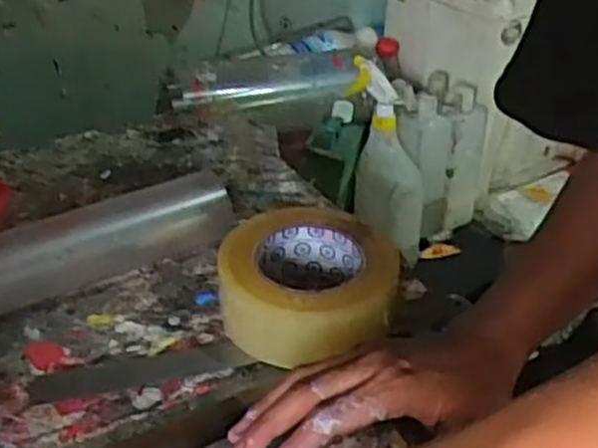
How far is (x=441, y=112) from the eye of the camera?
3.232 feet

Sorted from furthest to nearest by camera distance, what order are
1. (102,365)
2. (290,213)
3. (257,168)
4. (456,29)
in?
(456,29)
(257,168)
(290,213)
(102,365)

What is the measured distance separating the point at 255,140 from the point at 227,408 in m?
0.315

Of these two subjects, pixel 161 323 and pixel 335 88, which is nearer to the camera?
pixel 161 323

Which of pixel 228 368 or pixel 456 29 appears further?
pixel 456 29

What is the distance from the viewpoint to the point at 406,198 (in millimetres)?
954

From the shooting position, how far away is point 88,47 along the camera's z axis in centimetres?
96.4

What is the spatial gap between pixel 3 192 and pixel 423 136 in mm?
532

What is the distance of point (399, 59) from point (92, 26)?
1.318 feet

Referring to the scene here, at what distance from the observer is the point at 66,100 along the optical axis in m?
0.990

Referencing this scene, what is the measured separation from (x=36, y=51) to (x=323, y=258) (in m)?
0.526

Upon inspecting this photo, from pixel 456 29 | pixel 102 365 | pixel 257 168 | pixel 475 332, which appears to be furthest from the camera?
pixel 456 29

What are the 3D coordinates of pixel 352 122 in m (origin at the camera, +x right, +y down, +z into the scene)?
(0.063, -0.120, 0.937)

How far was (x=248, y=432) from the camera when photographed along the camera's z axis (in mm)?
436

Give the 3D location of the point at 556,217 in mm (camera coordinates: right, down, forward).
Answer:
(184, -5, 572)

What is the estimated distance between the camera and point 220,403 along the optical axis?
51.9 centimetres

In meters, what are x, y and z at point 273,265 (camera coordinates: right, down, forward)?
(-0.019, 0.032, 0.601)

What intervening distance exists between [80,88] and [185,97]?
16.7 cm

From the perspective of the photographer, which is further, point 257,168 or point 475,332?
point 257,168

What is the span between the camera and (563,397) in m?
0.315

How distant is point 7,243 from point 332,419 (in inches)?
10.60

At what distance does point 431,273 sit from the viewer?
1044 millimetres

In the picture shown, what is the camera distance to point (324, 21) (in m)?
1.127
